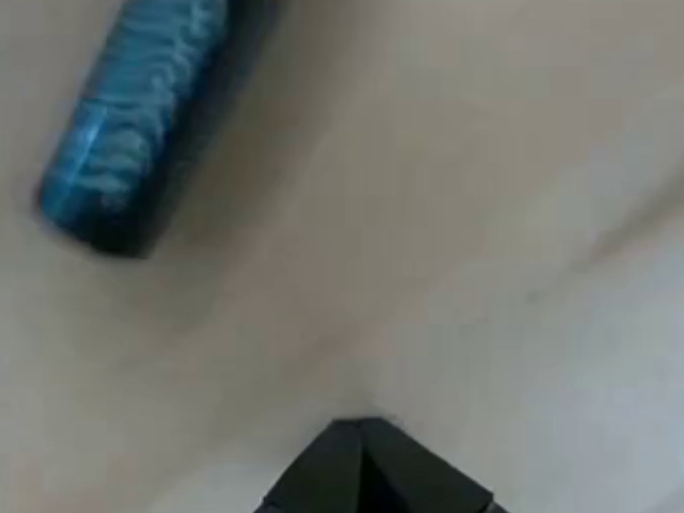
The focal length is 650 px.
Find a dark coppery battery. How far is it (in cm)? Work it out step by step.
Pixel: (167, 73)
Endpoints: (93, 71), (212, 130)
Size in the image = √((212 - 93)² + (130 - 71)²) = 133 px
Physical size ≈ 1.3 cm
Distance = focal length · physical size / size in the image = 650 · 1.3 / 133 = 6.4 cm
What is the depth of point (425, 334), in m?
0.102
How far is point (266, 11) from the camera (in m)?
0.070
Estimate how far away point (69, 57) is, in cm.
6.9
